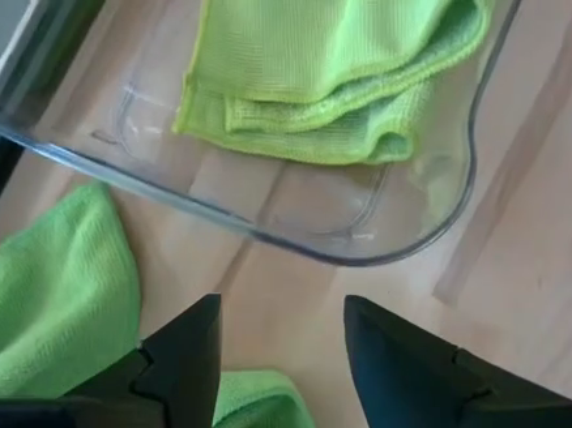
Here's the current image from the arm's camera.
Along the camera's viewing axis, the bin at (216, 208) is 221 mm out.
